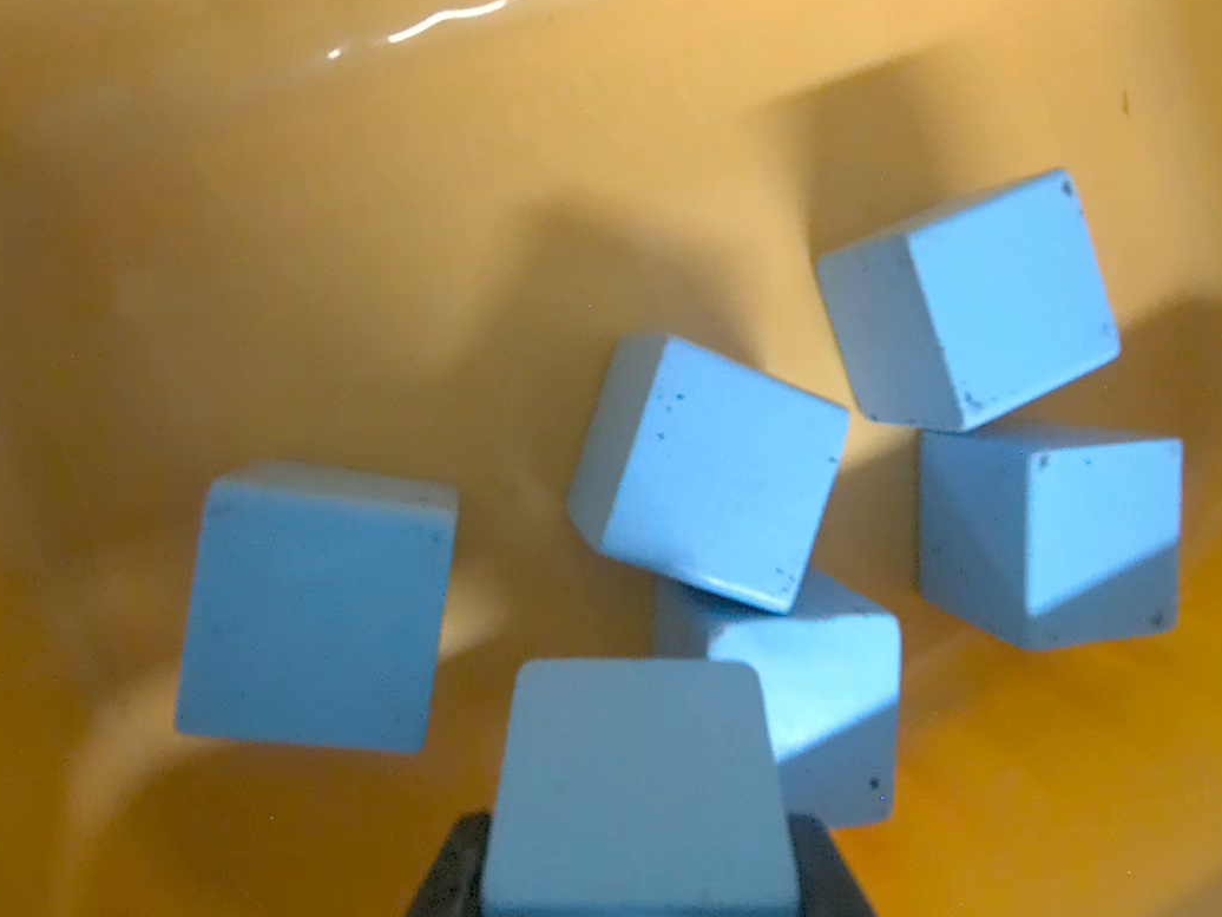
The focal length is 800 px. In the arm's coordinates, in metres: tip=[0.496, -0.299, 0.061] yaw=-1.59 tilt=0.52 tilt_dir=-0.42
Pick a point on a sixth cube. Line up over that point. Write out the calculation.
Sixth cube: at (629, 748)
Going straight down, the gripper lands at: (631, 842)
Gap right in the image: about -0.003 m
Gap up in the image: about 0.017 m
Image right, in the arm's axes = (cos(yaw), sin(yaw)) = (cos(-1.59), sin(-1.59)) = (-0.019, -1.000)
Image up, in the arm's axes = (-sin(yaw), cos(yaw)) = (1.000, -0.019)
Move = gap right * image right + gap up * image up = -0.003 * (-0.019, -1.000) + 0.017 * (1.000, -0.019) = (0.017, 0.003) m
New position = tip + move = (0.496, -0.299) + (0.017, 0.003) = (0.513, -0.296) m
Distance to move = sqrt(0.017^2 + 0.003^2) = 0.017 m
Lined up already (within 0.02 m)? 0.017 < 0.02, so yes
